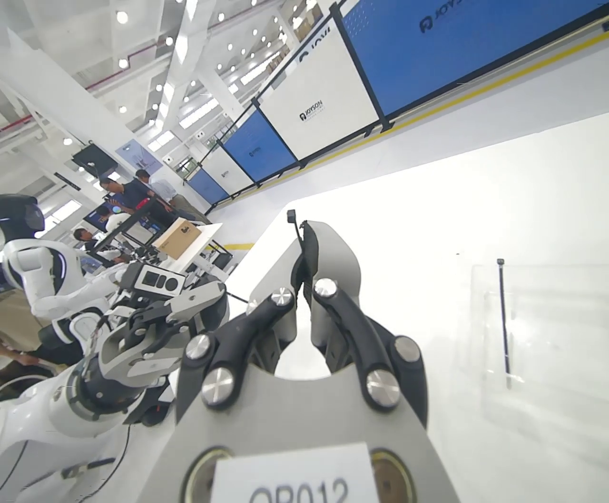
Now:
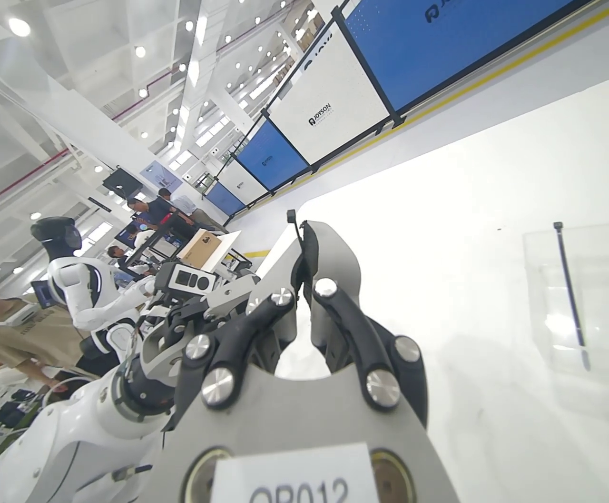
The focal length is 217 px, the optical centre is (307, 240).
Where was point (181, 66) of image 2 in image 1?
[168, 40]
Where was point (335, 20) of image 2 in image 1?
[332, 16]
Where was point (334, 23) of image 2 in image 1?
[331, 18]
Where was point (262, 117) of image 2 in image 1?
[252, 106]
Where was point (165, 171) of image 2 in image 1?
[144, 151]
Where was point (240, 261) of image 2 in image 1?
[220, 252]
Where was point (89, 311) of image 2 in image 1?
[50, 299]
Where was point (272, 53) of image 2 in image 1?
[267, 39]
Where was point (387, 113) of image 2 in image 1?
[377, 117]
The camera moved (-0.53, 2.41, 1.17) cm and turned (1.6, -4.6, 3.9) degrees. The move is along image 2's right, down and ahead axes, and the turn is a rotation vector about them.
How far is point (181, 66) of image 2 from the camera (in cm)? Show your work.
In image 1: (168, 40)
Lens distortion: small
Corrected for the turn = (168, 40) rotated by (-1.6, 4.6, -3.9) degrees = (182, 69)
Shift in y = 69 - 66 = 3 px, too small to triangulate
Depth by eye ≈ 445.6 cm
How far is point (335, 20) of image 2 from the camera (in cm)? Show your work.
In image 1: (332, 16)
Lens distortion: small
Corrected for the turn = (332, 16) rotated by (-1.6, 4.6, -3.9) degrees = (334, 24)
Shift in y = 24 - 20 = 4 px, too small to triangulate
Depth by eye ≈ 179.1 cm
